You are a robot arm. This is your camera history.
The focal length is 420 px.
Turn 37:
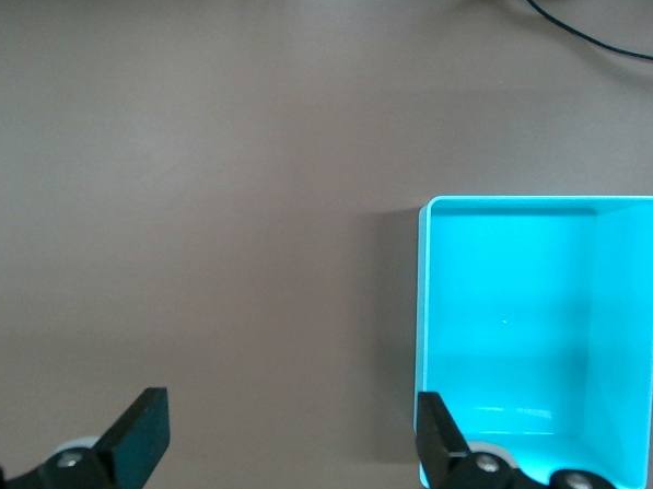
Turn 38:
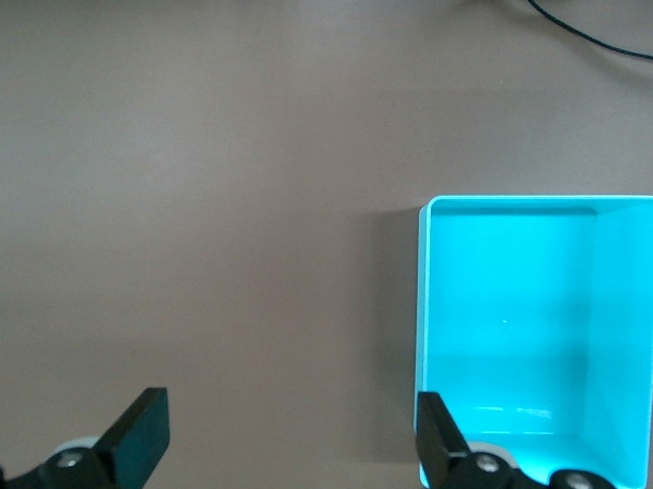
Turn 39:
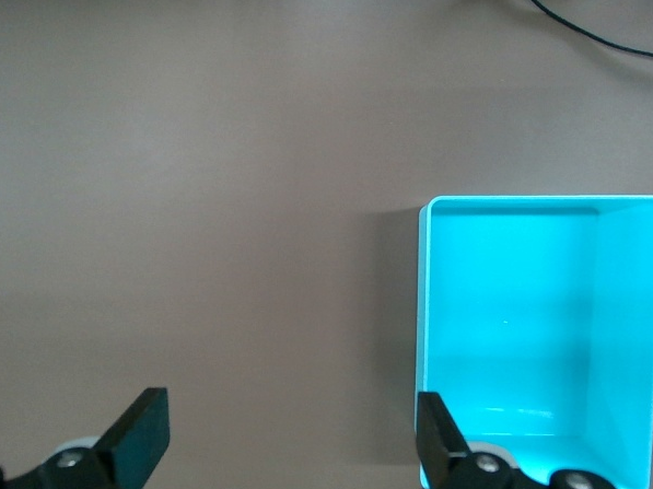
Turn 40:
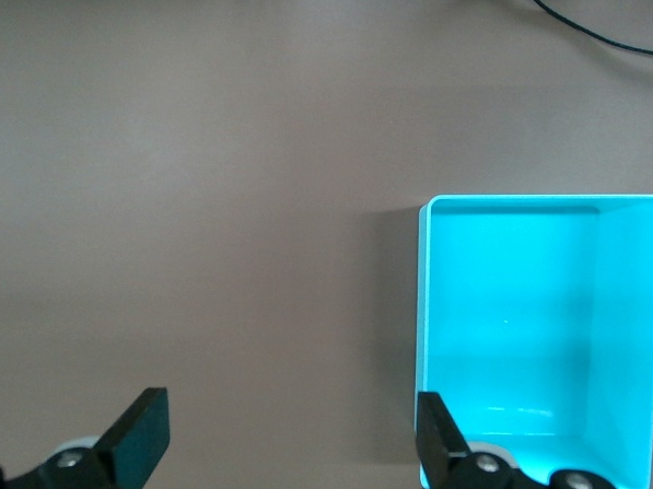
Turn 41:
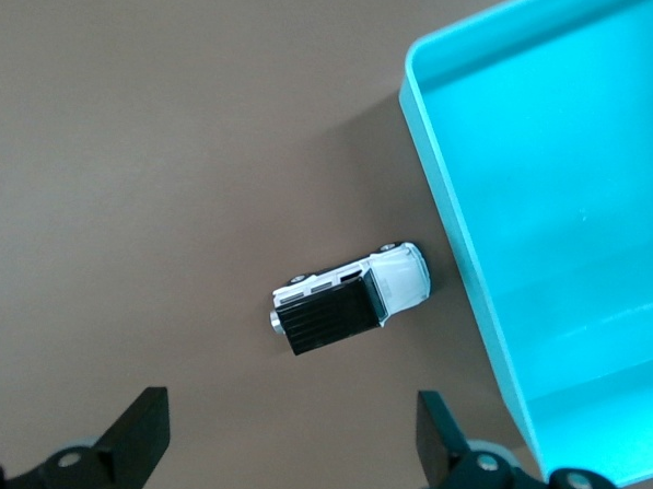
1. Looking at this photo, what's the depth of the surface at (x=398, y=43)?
32.8 cm from the camera.
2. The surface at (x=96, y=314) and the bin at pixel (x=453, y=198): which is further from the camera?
Farther: the surface at (x=96, y=314)
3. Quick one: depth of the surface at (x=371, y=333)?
37.6 cm from the camera.
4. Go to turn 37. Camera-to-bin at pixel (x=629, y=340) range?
The bin at pixel (x=629, y=340) sits about 47.8 cm away.
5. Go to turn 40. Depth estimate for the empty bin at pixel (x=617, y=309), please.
49.4 cm or so.
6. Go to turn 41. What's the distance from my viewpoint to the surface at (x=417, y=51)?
23.4 cm.
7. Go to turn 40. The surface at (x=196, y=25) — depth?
Roughly 51.5 cm.
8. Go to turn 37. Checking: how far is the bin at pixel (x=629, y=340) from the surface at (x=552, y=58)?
Roughly 34.5 cm in a straight line.
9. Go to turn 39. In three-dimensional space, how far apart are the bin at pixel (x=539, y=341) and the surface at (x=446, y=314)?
Around 12.5 cm.
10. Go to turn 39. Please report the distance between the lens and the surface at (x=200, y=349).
Estimated at 55.6 cm.
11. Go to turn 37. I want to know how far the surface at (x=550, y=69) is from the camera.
51.4 cm from the camera.
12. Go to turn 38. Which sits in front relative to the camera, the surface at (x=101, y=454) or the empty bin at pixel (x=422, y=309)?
The surface at (x=101, y=454).
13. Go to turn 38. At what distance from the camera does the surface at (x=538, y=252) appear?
About 53.5 cm from the camera.
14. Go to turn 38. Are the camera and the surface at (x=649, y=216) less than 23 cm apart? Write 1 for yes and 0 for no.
0
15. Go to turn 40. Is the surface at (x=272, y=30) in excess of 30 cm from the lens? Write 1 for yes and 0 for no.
1
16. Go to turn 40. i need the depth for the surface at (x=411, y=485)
Roughly 56.4 cm.
